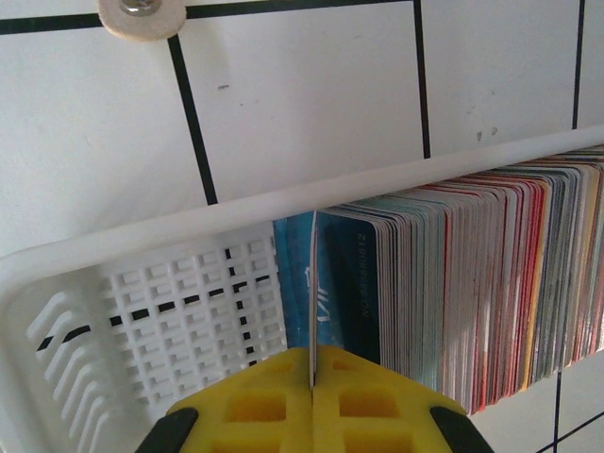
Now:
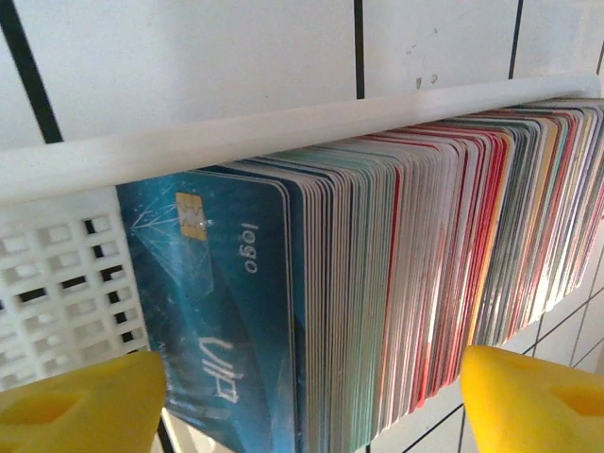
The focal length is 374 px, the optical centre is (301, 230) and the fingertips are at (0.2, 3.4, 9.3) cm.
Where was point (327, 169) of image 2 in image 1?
[393, 213]
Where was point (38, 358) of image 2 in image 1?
[216, 337]
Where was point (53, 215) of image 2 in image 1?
[233, 240]
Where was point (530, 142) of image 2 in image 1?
[570, 186]
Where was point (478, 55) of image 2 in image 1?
[536, 107]
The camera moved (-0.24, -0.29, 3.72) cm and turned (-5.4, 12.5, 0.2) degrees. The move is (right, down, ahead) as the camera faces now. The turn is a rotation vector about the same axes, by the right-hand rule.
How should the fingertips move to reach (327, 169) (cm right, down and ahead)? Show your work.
Match in image 1: (393, 213)
Lens distortion: small
Without the rotation = (393, 213) rotated by (5.4, -12.5, -0.2) degrees = (310, 178)
Shift in x = 310 - 327 = -17 px
Pixels from centre = 310 - 301 = 9 px
Depth = (focal length · move right - pixels from centre · move ahead) / shift = (374 · (-0.24) - 9 · 3.72) / (-17) = (-89.76 - 33.48) / (-17) = -123.24 / (-17) = 7.2 cm
Right of the camera = (x - centre x) · depth / focal length = (327 - 301) · 7.2 / 374 = 0.5 cm
Down from the camera = (y - centre y) · depth / focal length = (169 - 230) · 7.2 / 374 = -1.2 cm
Offset = (right, down, depth) - fingertips = (0.5, -1.2, 7.2) - (0.2, 3.4, 9.3) = (0.3, -4.6, -2.1) cm
If I closed now, would that point be between the fingertips? no
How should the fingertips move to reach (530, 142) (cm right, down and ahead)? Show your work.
Match in image 1: (570, 186)
Lens distortion: small
Without the rotation = (570, 186) rotated by (5.4, -12.5, -0.2) degrees = (464, 156)
Shift in x = 464 - 530 = -66 px
Pixels from centre = 464 - 301 = 163 px
Depth = (focal length · move right - pixels from centre · move ahead) / shift = (374 · (-0.24) - 163 · 3.72) / (-66) = (-89.76 - 606.36) / (-66) = -696.12 / (-66) = 10.5 cm
Right of the camera = (x - centre x) · depth / focal length = (530 - 301) · 10.5 / 374 = 6.4 cm
Down from the camera = (y - centre y) · depth / focal length = (142 - 230) · 10.5 / 374 = -2.5 cm
Offset = (right, down, depth) - fingertips = (6.4, -2.5, 10.5) - (0.2, 3.4, 9.3) = (6.2, -5.9, 1.2) cm
If I closed now, would that point be between the fingertips? no
